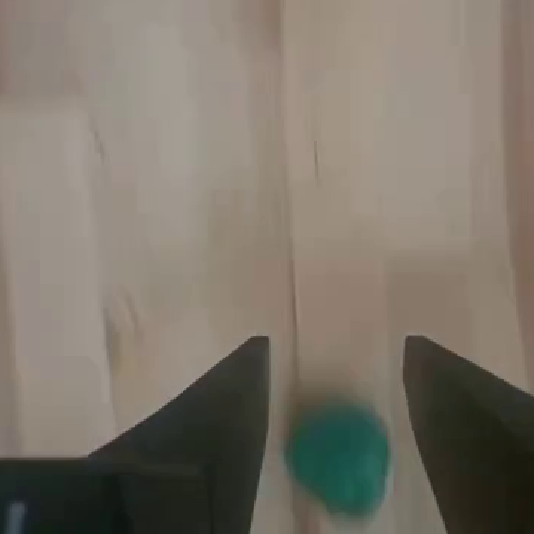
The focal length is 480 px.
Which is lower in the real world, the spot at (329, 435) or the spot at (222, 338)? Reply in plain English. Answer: The one that's lower is the spot at (222, 338).
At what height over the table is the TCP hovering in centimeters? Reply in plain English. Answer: The fingertips are 13.4 cm off the table.
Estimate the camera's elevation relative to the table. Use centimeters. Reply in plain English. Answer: The lens's height over the table is 23.8 cm.
